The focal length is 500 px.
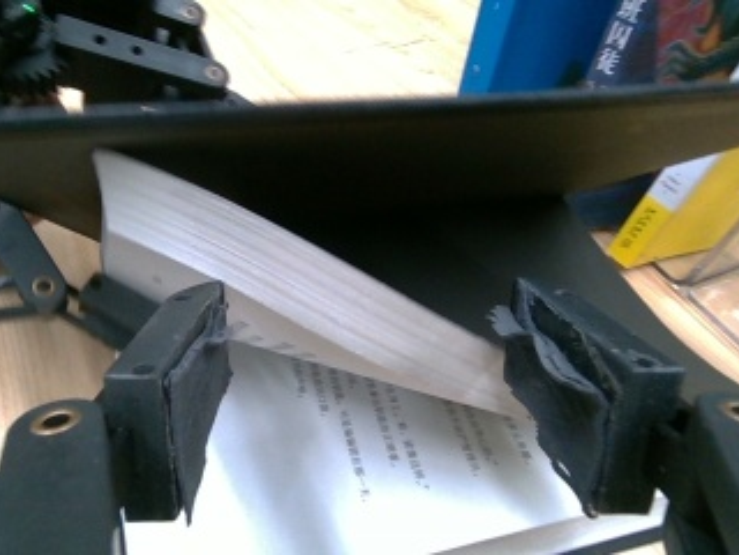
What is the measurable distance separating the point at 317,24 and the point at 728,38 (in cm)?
29.9

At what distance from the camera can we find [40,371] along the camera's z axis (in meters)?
0.192

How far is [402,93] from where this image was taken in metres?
0.358

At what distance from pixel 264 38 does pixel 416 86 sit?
5.18 inches

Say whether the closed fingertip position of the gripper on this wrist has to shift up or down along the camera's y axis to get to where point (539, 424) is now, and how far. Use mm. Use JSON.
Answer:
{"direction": "down", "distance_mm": 19}

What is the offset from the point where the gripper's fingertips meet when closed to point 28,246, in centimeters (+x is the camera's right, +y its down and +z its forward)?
(-8.3, -1.4, 0.3)

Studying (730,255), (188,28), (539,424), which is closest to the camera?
(539,424)

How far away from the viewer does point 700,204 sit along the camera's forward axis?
23.5cm

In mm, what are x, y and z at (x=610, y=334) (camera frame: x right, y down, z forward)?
(36, 9, 79)

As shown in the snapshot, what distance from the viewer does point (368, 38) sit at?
1.342 ft

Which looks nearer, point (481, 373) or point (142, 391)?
point (142, 391)

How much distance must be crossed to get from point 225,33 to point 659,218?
33.6cm

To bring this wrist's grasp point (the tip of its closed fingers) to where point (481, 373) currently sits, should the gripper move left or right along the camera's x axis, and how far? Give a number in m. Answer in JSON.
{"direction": "right", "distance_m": 0.026}

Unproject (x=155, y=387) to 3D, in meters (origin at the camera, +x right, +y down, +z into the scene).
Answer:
(-0.027, 0.014, 0.062)

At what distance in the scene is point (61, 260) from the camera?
0.229 m

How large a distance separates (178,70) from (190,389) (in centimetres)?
10.9

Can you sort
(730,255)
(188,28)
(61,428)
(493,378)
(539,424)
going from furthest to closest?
(730,255) > (188,28) > (493,378) > (539,424) > (61,428)

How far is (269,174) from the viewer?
12.0 cm

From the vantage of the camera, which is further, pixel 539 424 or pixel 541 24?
pixel 541 24

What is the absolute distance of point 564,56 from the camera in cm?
27.6

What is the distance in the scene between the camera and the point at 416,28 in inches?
16.85

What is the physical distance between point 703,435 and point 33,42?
17.3 cm

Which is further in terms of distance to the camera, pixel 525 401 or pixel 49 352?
pixel 49 352

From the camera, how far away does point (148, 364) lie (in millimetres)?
65

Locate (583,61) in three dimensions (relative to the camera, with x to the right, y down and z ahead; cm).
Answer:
(11.5, -11.7, 28.2)

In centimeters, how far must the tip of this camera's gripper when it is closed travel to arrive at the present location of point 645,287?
20.2

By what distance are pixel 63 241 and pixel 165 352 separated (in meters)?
0.212
